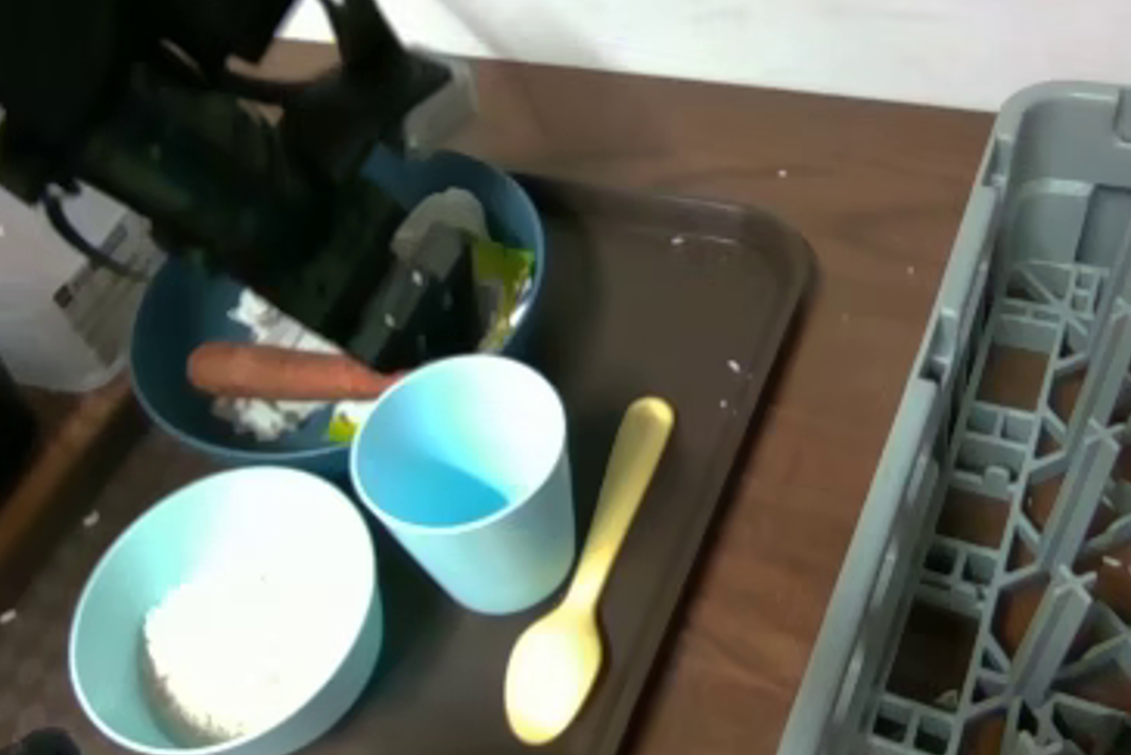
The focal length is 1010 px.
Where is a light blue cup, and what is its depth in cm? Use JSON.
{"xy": [458, 452], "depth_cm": 39.5}
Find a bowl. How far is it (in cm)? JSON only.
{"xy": [256, 523], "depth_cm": 41.2}
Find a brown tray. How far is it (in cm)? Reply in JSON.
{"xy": [678, 271], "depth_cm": 50.3}
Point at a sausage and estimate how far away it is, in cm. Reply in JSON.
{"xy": [237, 368], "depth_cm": 46.8}
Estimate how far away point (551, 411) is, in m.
0.358
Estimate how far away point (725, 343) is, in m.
0.469
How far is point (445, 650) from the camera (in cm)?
40.0
